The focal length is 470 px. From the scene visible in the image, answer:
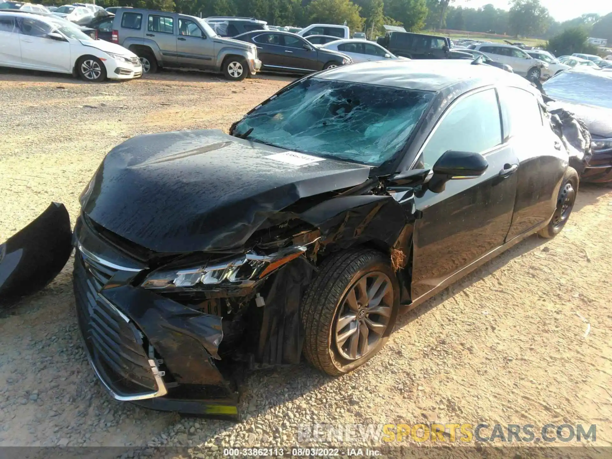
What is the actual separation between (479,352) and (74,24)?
13.4 metres

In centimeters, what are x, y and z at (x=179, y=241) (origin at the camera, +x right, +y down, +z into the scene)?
(-59, 6, 219)

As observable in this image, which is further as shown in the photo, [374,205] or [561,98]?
[561,98]

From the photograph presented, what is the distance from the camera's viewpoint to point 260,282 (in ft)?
7.38

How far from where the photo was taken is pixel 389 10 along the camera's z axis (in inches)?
2542

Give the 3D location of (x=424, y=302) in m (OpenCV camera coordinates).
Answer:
(0.93, 0.57, 3.68)

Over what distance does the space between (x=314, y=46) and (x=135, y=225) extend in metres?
14.8

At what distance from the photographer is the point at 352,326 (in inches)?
107

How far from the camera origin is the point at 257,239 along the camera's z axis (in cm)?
233

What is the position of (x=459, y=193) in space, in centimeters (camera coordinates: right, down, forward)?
(102, -24, 313)

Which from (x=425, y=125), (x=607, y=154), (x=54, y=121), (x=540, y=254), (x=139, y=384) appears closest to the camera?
(x=139, y=384)

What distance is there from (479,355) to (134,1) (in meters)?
42.3

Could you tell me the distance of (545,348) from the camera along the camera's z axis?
3230 millimetres

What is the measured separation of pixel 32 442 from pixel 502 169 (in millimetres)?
3348

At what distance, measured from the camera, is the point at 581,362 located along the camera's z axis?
10.2 feet

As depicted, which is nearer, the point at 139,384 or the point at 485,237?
the point at 139,384

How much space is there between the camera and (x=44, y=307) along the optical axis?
3217mm

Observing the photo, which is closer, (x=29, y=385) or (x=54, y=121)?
(x=29, y=385)

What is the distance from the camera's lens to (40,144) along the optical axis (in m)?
6.78

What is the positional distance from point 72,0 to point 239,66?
124ft

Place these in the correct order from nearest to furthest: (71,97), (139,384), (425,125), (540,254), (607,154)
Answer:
(139,384) < (425,125) < (540,254) < (607,154) < (71,97)

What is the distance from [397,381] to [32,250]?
2.48 m

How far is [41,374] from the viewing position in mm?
2646
